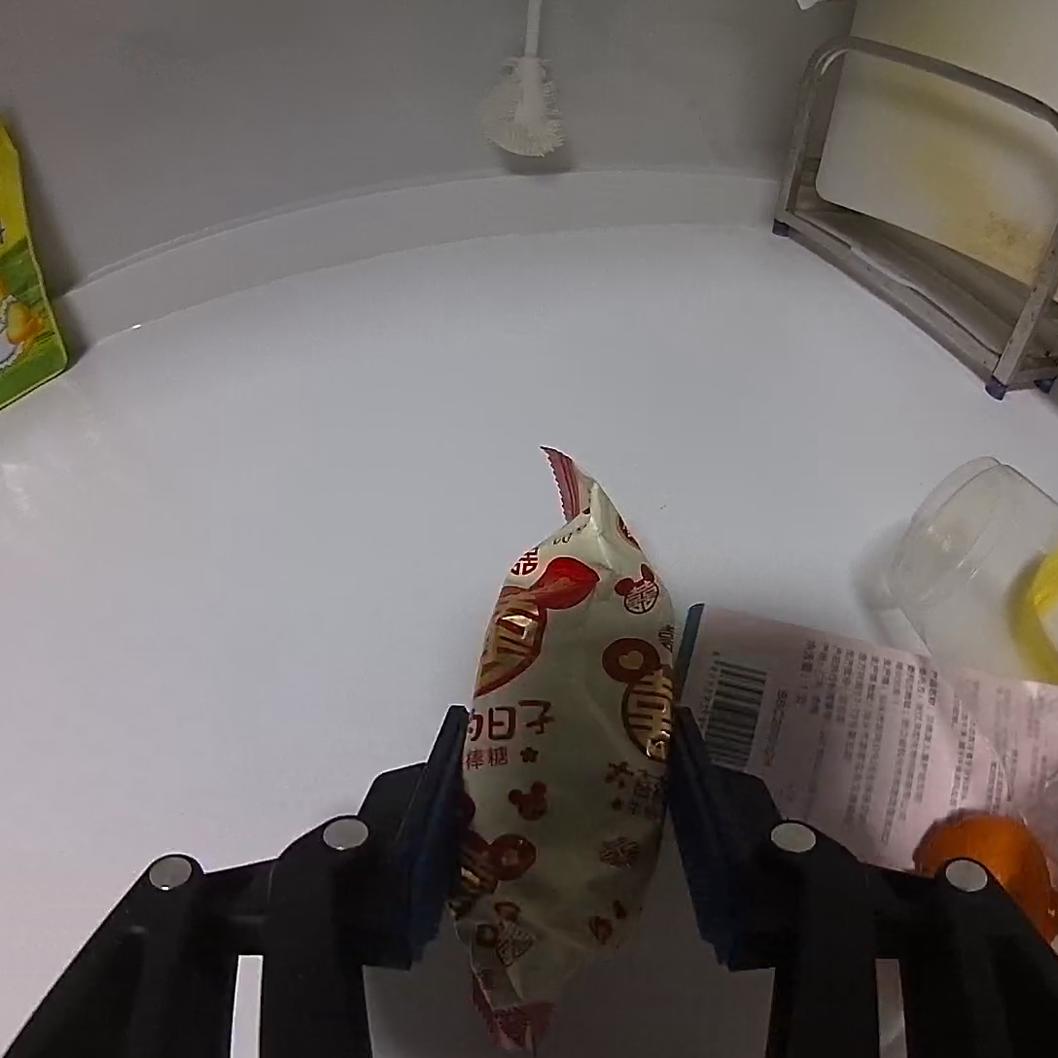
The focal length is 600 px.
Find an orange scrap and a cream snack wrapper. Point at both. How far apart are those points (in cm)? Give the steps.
Orange scrap: pixel (987, 846), depth: about 9.8 cm
Cream snack wrapper: pixel (569, 661), depth: about 11.2 cm
Difference across the image: about 10.3 cm
Depth difference = 11.2 - 9.8 = 1.4 cm
Total distance = sqrt(difference across the image^2 + depth difference^2) = sqrt(10.3^2 + 1.4^2) = 10.4 cm
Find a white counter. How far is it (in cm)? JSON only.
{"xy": [180, 652], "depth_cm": 14.2}
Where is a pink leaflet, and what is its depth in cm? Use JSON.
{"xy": [909, 700], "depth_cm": 12.9}
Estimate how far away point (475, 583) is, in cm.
16.3
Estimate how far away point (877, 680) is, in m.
0.132
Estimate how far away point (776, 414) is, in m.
0.223
